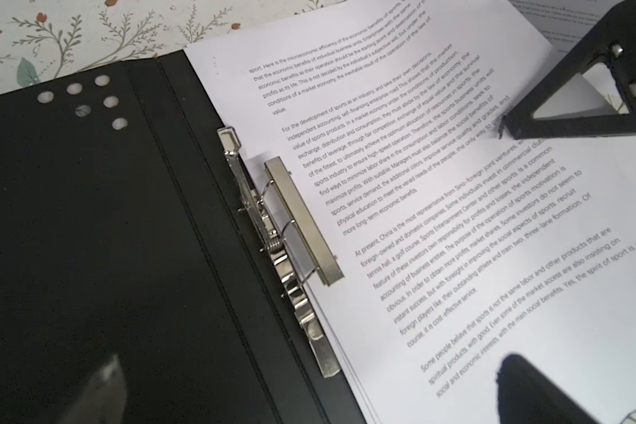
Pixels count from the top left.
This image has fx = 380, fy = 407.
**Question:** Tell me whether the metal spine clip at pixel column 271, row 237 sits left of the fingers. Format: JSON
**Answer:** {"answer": true}

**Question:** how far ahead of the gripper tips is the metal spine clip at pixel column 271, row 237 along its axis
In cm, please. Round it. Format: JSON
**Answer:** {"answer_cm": 10}

